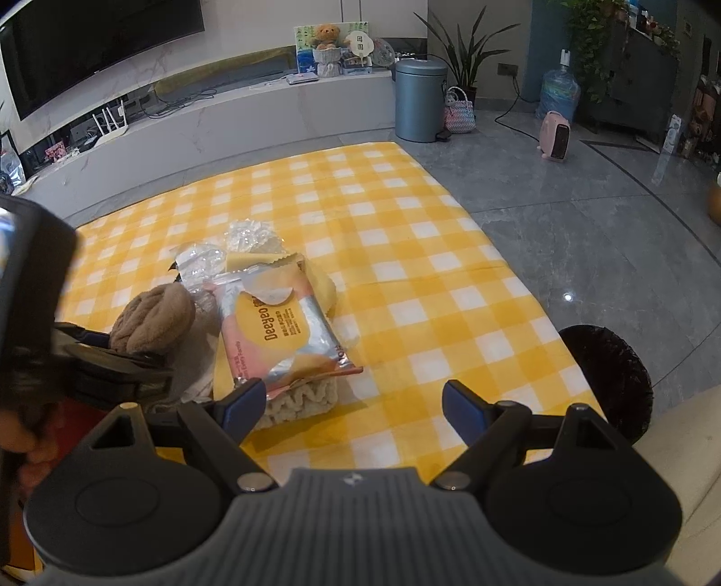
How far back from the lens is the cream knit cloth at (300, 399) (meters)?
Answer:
about 0.225 meters
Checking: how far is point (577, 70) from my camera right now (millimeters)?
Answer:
about 1574 millimeters
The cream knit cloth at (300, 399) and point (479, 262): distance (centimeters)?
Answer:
about 23.4 centimeters
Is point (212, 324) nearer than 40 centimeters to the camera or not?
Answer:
yes
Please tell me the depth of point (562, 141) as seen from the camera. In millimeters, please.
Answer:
about 1295 millimeters
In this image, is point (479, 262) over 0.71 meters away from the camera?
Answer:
no
